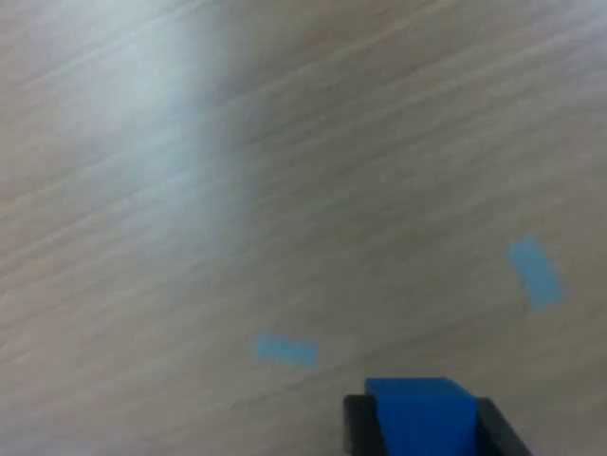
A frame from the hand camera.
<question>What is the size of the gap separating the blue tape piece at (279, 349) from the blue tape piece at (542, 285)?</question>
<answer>Around 7.5 cm.</answer>
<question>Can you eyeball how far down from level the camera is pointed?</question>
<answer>Around 82°.</answer>
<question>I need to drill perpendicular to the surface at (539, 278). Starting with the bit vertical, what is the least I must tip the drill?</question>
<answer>Around 1°.</answer>
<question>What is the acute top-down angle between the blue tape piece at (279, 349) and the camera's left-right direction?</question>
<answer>Around 10°.</answer>
